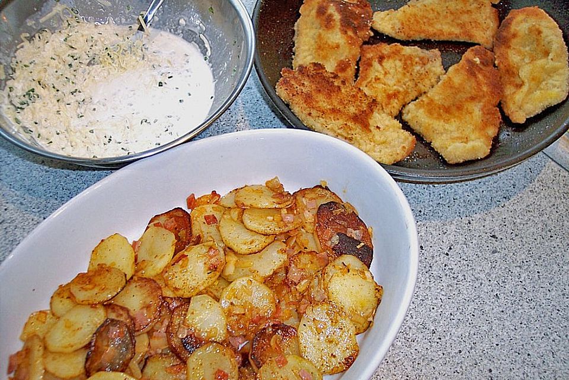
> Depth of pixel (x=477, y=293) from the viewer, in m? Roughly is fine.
0.50
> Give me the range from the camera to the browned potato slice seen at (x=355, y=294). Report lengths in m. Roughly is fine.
0.43
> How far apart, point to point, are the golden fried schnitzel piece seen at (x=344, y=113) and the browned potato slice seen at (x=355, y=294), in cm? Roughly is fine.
17
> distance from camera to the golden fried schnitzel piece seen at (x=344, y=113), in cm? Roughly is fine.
55
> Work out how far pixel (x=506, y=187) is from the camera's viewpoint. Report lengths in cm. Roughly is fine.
56
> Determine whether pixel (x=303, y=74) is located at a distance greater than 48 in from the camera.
no
